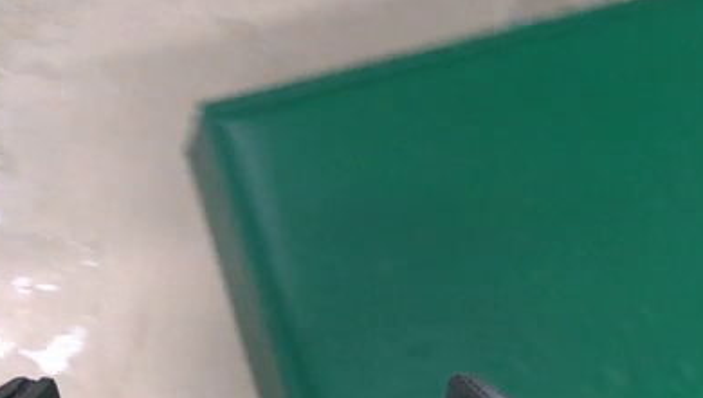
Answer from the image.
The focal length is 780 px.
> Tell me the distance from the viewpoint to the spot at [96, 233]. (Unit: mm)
The spot at [96, 233] sits about 323 millimeters away.
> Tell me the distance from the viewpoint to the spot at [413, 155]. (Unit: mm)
The spot at [413, 155] sits about 270 millimeters away.
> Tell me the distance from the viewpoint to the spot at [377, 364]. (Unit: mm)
The spot at [377, 364] sits about 258 millimeters away.
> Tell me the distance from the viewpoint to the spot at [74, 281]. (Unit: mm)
The spot at [74, 281] sits about 318 millimeters away.
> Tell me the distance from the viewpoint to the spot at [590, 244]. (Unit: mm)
The spot at [590, 244] sits about 283 millimeters away.
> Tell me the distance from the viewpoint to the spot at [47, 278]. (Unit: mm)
The spot at [47, 278] sits about 315 millimeters away.
